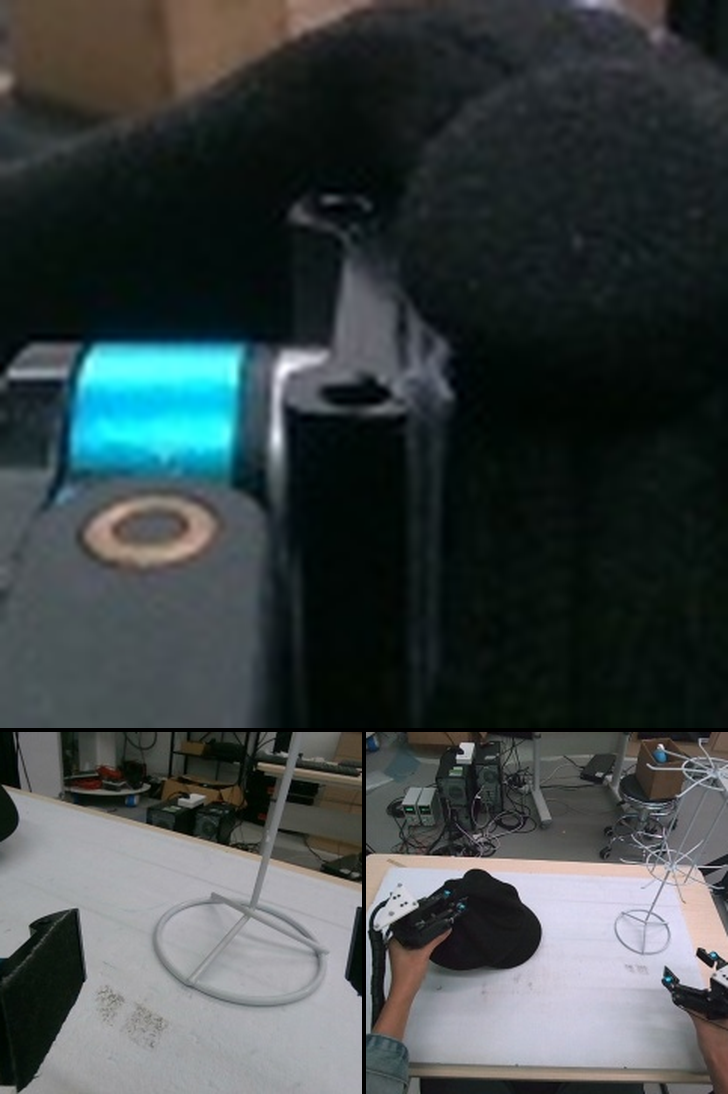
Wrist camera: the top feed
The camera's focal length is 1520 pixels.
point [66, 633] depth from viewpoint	6.5 cm
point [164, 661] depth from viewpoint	6.4 cm
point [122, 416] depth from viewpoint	8.6 cm
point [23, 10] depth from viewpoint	139.2 cm
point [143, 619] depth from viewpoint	6.6 cm
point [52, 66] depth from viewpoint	140.5 cm
